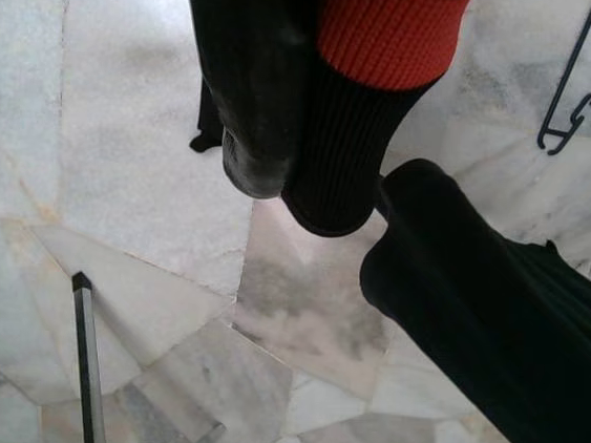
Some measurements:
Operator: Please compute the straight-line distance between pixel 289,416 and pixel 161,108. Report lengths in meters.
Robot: 0.618 meters
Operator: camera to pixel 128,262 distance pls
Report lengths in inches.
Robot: 27.3 inches
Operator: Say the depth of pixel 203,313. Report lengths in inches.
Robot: 29.0 inches
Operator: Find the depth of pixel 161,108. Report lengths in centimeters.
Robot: 61.5 centimeters
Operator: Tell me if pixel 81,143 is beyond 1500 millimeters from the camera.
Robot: no
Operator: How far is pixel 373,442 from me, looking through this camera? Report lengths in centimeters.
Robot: 87.4 centimeters
